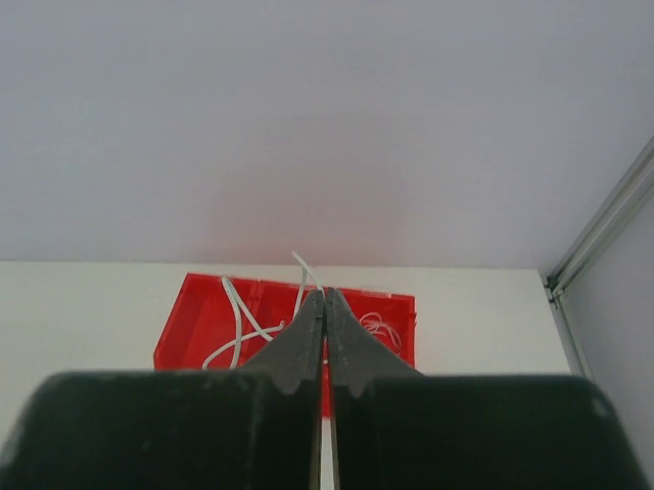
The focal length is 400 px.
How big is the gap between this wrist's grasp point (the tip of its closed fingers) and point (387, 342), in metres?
0.491

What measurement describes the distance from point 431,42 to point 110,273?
2.138ft

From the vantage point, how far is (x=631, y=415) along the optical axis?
0.536m

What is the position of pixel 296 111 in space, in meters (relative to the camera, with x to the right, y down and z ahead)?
(-0.038, -0.167, 0.478)

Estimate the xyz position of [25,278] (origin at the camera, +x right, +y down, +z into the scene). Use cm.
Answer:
(-56.2, 5.1, 73.1)

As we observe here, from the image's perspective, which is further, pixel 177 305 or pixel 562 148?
pixel 177 305

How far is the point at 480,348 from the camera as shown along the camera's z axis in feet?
2.051

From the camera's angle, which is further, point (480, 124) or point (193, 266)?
point (193, 266)

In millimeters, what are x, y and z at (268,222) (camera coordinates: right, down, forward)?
(-96, -46, 638)

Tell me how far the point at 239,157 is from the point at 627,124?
48.2 cm

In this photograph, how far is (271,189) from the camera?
58.2 centimetres

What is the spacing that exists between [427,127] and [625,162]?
27.0 centimetres

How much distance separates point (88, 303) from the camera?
0.692m

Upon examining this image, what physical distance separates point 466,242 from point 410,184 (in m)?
0.170

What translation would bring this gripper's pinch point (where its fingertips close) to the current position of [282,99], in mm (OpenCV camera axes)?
(-52, -194, 316)

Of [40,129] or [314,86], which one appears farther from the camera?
[40,129]

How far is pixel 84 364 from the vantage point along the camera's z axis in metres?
0.626

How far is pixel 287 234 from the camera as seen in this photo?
66.2 centimetres

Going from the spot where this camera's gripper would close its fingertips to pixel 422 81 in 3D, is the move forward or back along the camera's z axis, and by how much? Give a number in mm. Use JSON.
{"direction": "forward", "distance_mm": 290}

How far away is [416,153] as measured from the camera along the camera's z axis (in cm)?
51.8

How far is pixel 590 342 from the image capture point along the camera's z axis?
627mm

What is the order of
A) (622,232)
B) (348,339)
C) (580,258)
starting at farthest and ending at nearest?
1. (580,258)
2. (622,232)
3. (348,339)

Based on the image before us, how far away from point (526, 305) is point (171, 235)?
61.4cm

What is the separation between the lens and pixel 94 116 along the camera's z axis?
494mm

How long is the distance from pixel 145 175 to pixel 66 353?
1.069 ft

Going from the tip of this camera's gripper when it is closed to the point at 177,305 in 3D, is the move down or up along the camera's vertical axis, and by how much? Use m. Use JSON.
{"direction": "down", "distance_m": 0.066}

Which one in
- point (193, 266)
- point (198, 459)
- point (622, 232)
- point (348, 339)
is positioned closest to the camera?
point (198, 459)
